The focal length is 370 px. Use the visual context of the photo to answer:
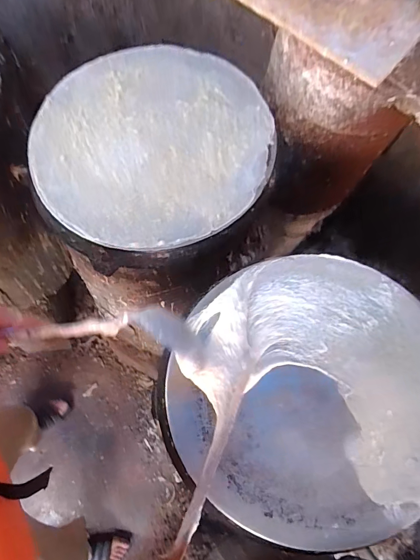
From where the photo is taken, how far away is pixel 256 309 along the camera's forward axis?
49.5 cm

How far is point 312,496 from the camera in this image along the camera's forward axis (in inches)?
16.71

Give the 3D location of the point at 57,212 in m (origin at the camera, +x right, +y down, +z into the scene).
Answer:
(-0.239, -0.093, 0.580)

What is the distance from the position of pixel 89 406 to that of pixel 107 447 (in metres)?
0.159

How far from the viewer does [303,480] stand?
432mm

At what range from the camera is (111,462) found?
1.105 metres

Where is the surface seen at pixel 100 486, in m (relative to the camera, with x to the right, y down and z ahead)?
(-0.367, 0.701, 1.069)

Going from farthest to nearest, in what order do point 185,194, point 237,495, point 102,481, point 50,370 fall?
point 50,370, point 102,481, point 185,194, point 237,495

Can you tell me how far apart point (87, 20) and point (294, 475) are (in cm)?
102.2

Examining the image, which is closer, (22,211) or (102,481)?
(22,211)

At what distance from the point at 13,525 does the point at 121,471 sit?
0.827 metres

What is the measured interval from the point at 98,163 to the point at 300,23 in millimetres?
334

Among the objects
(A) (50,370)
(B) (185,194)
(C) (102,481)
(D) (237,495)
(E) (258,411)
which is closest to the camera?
(D) (237,495)

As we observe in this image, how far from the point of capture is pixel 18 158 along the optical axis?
67.7 centimetres

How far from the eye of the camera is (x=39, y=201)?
56.7cm

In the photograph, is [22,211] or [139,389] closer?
[22,211]

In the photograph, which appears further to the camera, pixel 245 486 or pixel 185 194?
pixel 185 194

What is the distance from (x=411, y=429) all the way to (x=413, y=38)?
530 millimetres

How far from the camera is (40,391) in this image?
46.62 inches

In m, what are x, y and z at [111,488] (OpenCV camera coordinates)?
(-0.331, 0.705, 1.071)

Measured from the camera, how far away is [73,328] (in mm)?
1236

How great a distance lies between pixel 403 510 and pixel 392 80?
0.568 m

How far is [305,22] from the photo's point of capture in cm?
65.3
